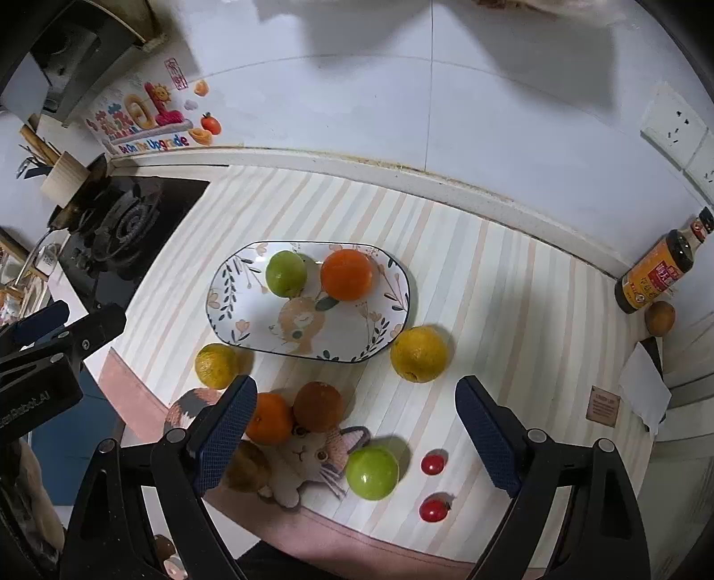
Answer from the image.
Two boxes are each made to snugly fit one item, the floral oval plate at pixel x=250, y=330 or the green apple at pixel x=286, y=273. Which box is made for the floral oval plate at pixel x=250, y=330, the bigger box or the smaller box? The bigger box.
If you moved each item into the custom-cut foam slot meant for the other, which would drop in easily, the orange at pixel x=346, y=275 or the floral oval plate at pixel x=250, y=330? The orange.
